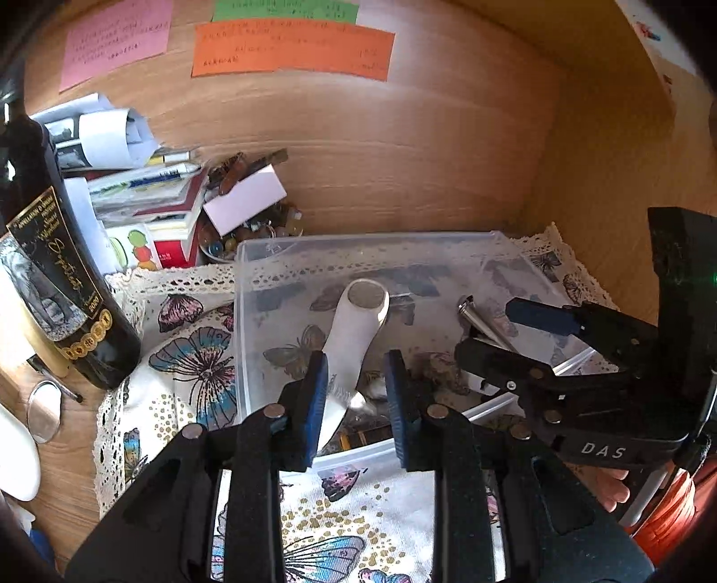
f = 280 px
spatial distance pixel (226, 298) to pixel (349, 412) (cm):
13.9
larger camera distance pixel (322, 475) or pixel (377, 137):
pixel (377, 137)
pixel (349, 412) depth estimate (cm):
17.6
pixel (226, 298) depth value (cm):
21.9
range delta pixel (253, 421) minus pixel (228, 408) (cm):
-8.8
